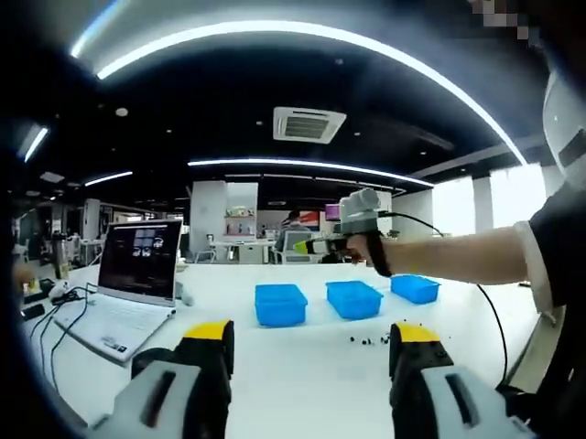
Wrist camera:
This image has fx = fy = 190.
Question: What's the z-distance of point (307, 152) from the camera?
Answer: Point (307, 152) sits about 135.8 in away.

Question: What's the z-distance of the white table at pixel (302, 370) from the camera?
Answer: The white table at pixel (302, 370) sits about 9.6 in away.

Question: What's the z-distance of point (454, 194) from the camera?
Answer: Point (454, 194) sits about 142.2 in away.

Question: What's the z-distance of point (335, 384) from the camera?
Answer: Point (335, 384) sits about 8.2 in away.

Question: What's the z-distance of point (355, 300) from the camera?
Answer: Point (355, 300) sits about 17.3 in away.

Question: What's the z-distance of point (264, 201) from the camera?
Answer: Point (264, 201) sits about 188.5 in away.

